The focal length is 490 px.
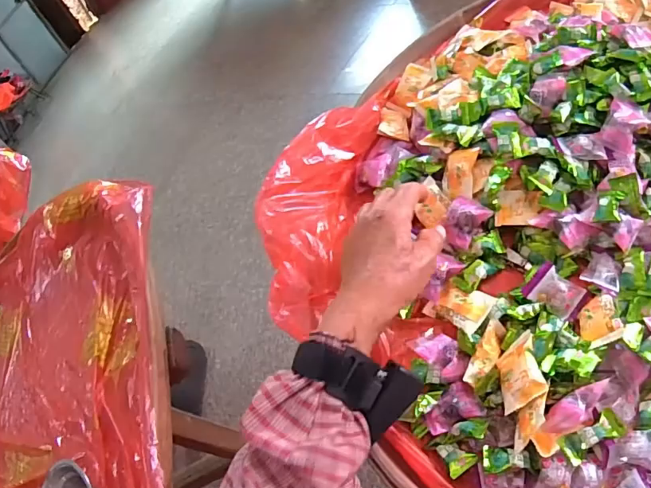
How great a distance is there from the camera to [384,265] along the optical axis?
349mm

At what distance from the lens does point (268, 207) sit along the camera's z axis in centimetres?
49.7

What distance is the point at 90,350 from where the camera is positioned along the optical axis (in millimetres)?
734

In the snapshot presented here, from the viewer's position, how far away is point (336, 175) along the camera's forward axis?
545 mm

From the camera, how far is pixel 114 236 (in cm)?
79.1

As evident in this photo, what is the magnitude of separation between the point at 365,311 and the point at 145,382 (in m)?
0.37

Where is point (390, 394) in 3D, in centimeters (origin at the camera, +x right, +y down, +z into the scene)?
(4.4, 10.8, 34.3)

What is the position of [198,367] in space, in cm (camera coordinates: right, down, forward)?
(-37.6, 32.2, 132.6)

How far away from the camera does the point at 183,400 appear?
128.4cm

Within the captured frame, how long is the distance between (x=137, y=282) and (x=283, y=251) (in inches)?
11.87

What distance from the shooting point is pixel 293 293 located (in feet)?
1.53

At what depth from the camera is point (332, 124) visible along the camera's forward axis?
1.751 ft

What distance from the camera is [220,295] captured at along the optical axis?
1527 mm

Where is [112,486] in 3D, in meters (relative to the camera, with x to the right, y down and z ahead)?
(-0.332, 0.304, 0.584)
